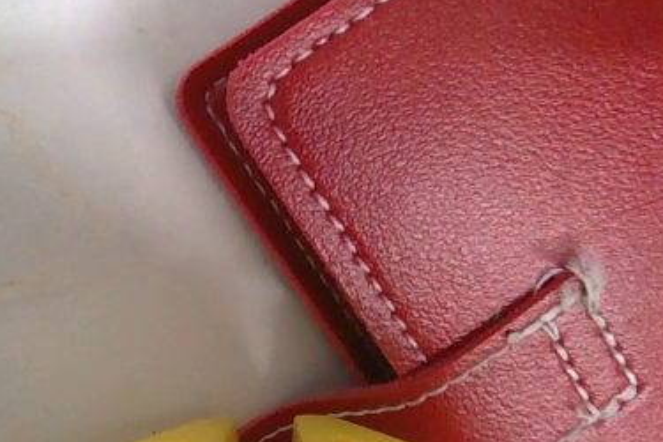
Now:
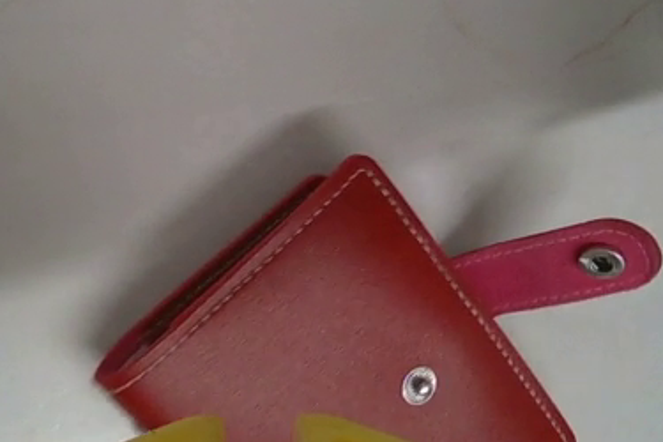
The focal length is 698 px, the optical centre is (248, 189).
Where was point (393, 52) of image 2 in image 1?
out of view
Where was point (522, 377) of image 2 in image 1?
out of view
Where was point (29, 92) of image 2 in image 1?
out of view
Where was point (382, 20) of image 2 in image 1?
out of view
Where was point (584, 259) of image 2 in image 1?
out of view
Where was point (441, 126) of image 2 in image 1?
out of view
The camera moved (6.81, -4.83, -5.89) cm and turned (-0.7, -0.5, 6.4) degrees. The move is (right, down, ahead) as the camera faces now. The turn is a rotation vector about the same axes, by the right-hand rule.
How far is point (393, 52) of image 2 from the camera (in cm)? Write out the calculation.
Same point in image 1: out of view, so can't triangulate
Estimated depth ≈ 17.9 cm
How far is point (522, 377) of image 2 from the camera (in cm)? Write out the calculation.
Same point in image 1: out of view, so can't triangulate
Estimated depth ≈ 17.2 cm
